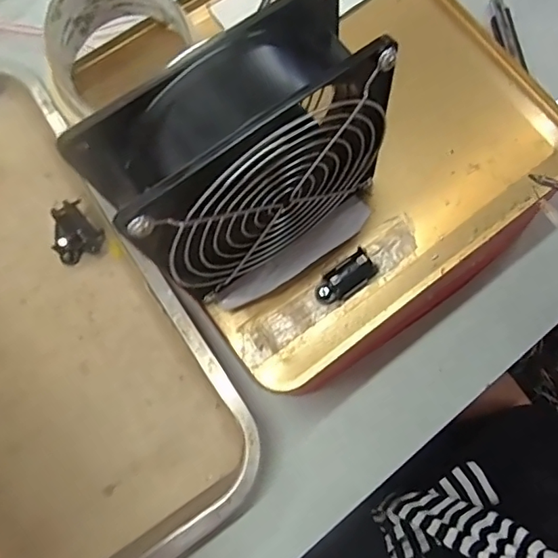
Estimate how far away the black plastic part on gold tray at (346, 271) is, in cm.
27.4
